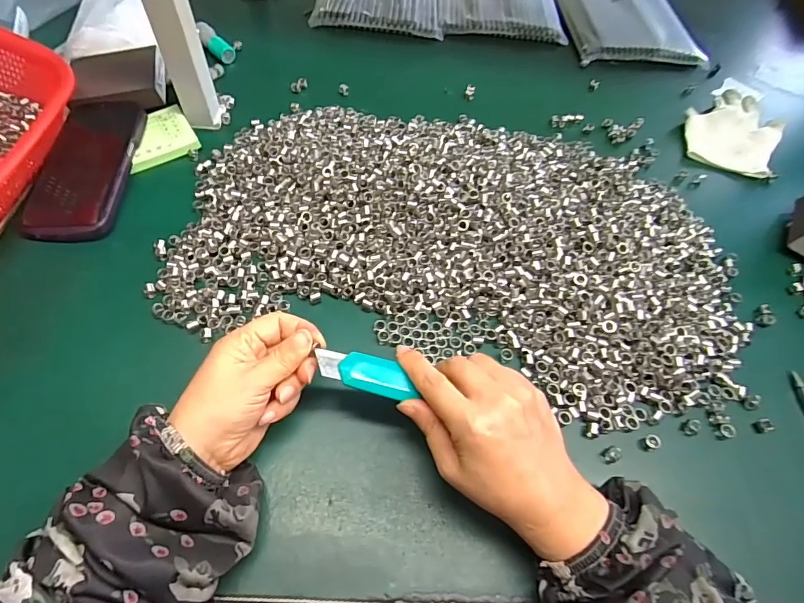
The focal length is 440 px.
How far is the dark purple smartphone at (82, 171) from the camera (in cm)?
42.8
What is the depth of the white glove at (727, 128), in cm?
53.9
